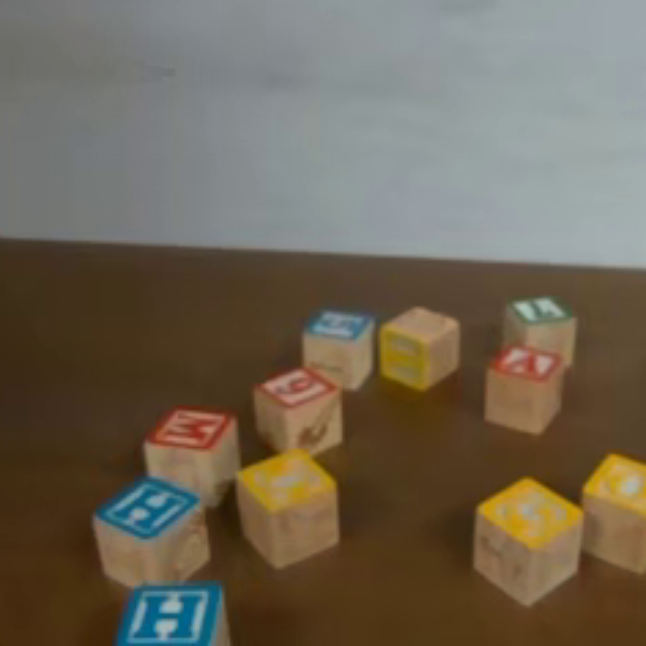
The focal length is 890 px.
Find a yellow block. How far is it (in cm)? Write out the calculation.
Pixel: (529, 510)
Opposite edges: (501, 490), (558, 532)
Size in pixels = √((558 - 501)² + (532 - 490)²) = 71 px
Actual size ≈ 2.8 cm
Distance = focal length × actual size / size in pixels = 890 × 2.8 / 71 = 35.1 cm
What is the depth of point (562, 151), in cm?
59.4
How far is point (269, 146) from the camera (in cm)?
60.7
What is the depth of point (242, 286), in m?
0.588
